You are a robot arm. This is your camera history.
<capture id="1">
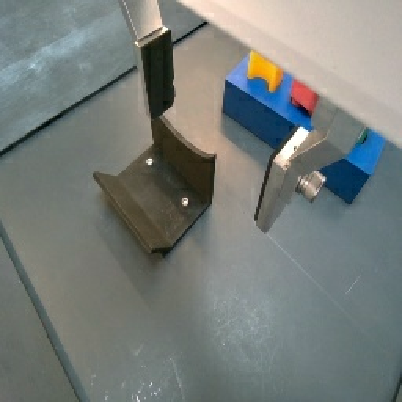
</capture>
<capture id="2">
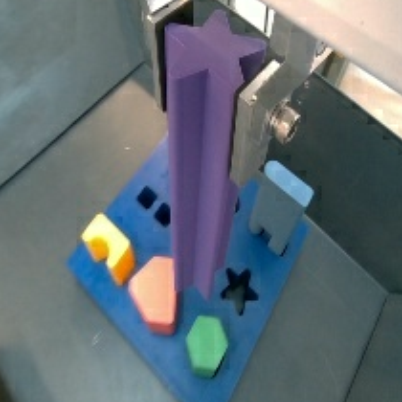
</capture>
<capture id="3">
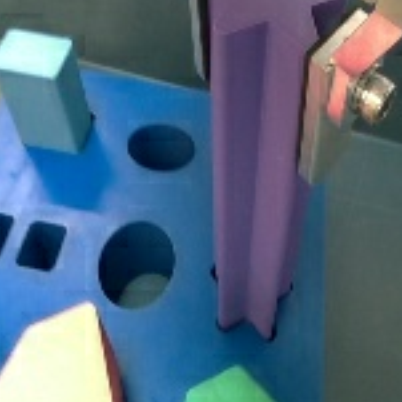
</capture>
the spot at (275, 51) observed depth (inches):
5
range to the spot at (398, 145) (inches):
13
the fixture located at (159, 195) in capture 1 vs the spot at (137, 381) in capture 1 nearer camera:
spot at (137, 381) in capture 1
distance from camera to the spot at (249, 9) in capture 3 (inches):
5
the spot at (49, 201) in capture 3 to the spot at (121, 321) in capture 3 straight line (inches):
3
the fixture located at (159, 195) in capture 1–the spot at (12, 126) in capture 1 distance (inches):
10
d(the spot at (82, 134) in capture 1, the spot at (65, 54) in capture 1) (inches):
4
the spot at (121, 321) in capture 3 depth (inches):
9
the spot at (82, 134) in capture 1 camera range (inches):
16
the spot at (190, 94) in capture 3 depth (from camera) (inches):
12
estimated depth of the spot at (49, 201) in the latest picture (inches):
10
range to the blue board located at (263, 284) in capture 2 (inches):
15
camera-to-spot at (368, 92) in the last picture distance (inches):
4
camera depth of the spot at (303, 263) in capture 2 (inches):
17
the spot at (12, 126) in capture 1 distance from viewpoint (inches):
15
